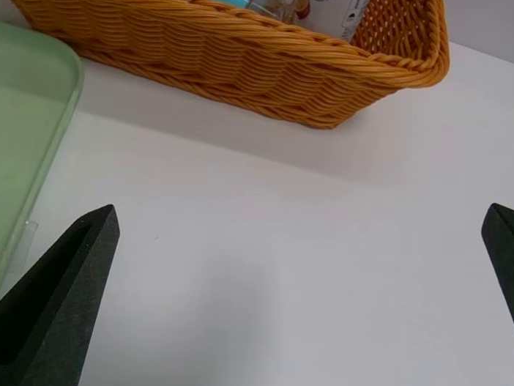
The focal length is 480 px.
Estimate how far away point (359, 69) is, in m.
0.256
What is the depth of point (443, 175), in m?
0.359
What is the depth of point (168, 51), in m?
0.292
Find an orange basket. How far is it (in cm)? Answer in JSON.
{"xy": [141, 26], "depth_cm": 27.0}
